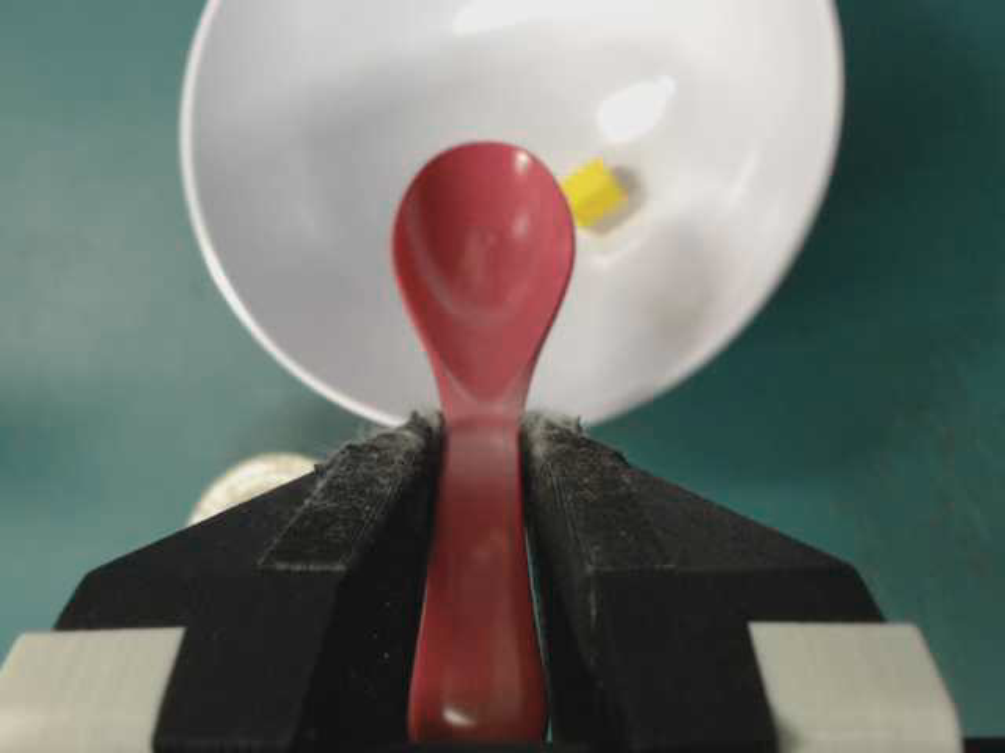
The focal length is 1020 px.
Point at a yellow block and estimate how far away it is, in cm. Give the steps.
Position in the image: (594, 195)
Opposite edges: (576, 171), (605, 214)
Apparent size = √((605 − 576)² + (214 − 171)²) = 52 px
True size ≈ 1.3 cm
Distance from the camera = focal length × true size ÷ apparent size = 1020 × 1.3 ÷ 52 = 25.5 cm
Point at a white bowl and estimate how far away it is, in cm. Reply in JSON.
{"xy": [319, 101], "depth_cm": 26.3}
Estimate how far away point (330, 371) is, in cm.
22.5
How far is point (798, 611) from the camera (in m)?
0.083
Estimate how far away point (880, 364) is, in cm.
25.5
